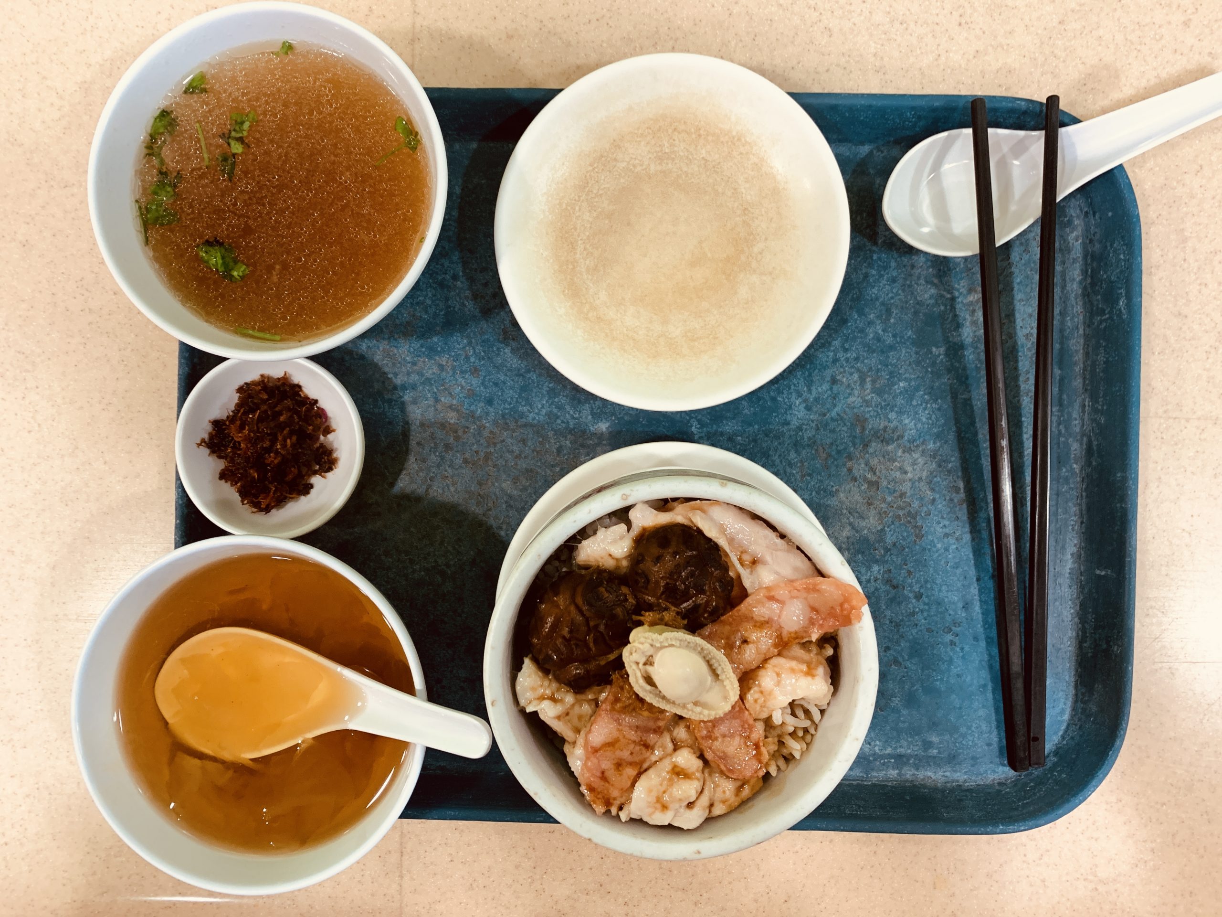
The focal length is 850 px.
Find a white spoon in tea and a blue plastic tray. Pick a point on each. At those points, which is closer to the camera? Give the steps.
White spoon in tea: pixel (291, 701), depth ≈ 31.6 cm
Blue plastic tray: pixel (799, 427), depth ≈ 36.1 cm
Comparison: 31.6 < 36.1
Closer: white spoon in tea
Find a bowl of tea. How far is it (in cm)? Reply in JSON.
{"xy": [268, 790], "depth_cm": 32.3}
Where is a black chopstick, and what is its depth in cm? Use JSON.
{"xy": [1001, 456], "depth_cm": 34.3}
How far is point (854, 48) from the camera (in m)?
0.372
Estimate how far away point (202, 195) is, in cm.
31.4
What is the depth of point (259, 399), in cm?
34.0
